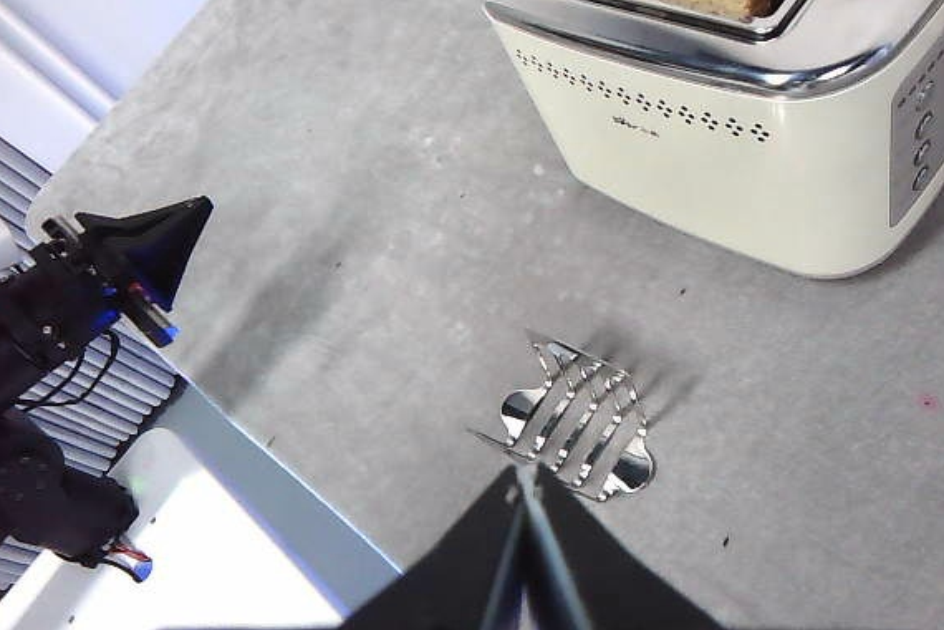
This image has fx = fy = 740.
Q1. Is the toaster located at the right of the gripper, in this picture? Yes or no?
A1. yes

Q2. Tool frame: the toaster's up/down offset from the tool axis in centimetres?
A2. up by 3.6 cm

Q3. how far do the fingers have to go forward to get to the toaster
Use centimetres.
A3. 24.0 cm

